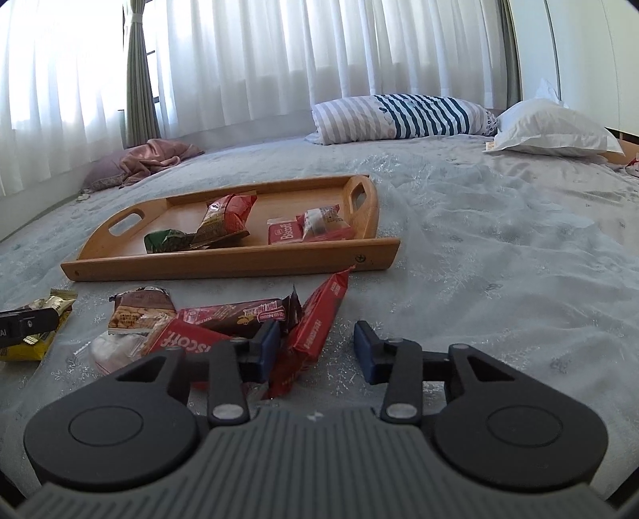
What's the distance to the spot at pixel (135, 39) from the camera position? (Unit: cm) The spot at pixel (135, 39) sits about 117.8 cm away.
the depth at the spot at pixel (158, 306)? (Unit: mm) It's 193 mm away.
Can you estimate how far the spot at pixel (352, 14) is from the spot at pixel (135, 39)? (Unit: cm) About 128.8 cm apart.
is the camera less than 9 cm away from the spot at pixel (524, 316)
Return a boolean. false
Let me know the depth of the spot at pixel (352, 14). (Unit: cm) 126.7 cm from the camera.
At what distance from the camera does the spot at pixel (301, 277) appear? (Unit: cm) About 23.7 cm.
